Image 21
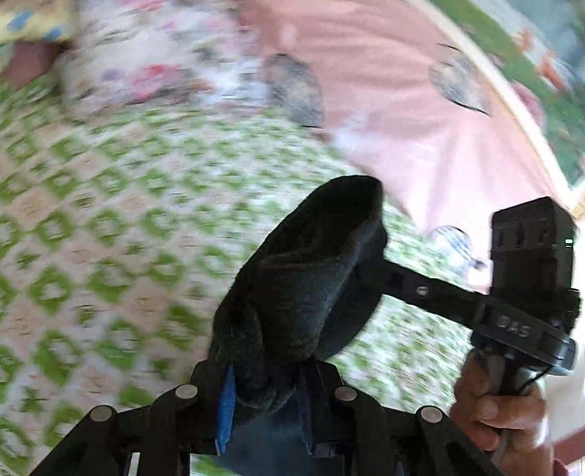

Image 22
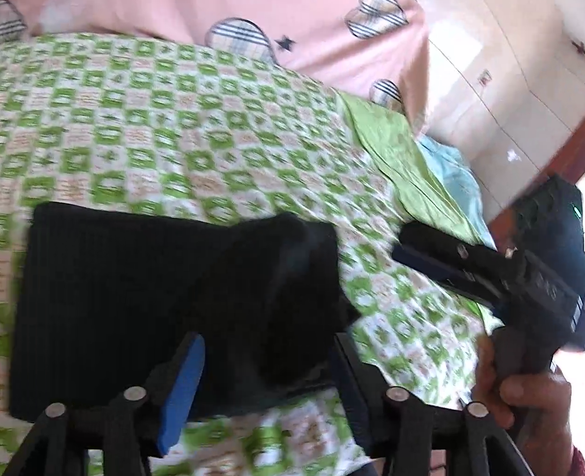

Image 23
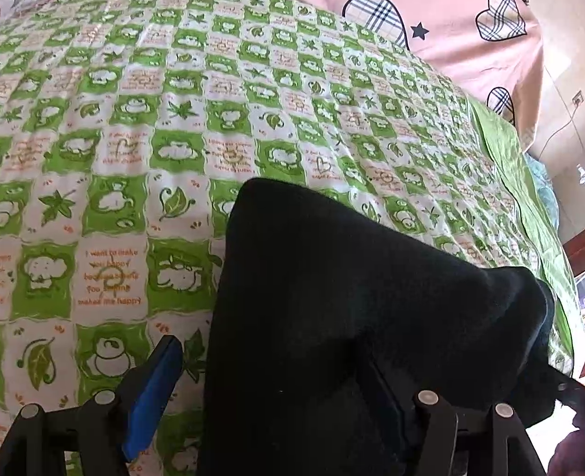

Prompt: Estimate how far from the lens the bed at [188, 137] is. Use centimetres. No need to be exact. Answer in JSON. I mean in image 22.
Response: {"result_cm": 37}

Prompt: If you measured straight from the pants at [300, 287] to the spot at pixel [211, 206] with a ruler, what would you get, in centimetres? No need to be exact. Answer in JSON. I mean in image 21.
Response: {"result_cm": 29}

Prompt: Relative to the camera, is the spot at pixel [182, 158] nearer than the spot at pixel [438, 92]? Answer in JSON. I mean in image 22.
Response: {"result": true}

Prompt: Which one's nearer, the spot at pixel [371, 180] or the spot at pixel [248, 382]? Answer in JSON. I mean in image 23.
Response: {"result": "spot at pixel [248, 382]"}

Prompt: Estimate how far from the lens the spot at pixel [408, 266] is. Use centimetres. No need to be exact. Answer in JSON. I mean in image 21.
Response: {"result_cm": 58}

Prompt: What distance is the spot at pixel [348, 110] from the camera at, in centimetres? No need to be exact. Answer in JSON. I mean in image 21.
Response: {"result_cm": 55}

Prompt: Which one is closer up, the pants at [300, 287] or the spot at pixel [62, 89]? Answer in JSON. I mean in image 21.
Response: {"result": "pants at [300, 287]"}

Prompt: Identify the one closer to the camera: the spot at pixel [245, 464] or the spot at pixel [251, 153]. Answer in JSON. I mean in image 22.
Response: {"result": "spot at pixel [245, 464]"}

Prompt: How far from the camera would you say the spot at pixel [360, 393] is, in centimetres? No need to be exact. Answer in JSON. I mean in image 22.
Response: {"result_cm": 8}

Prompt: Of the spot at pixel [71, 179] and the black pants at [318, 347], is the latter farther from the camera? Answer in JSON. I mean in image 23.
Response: {"result": false}

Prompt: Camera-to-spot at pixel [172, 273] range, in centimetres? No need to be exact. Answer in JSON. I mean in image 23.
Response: {"result_cm": 14}

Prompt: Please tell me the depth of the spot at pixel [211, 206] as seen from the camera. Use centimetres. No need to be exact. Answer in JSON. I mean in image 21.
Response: {"result_cm": 36}

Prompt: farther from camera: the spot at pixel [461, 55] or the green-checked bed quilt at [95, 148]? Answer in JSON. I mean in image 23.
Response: {"result": "spot at pixel [461, 55]"}

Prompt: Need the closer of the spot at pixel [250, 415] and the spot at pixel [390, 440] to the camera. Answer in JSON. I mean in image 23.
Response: {"result": "spot at pixel [390, 440]"}

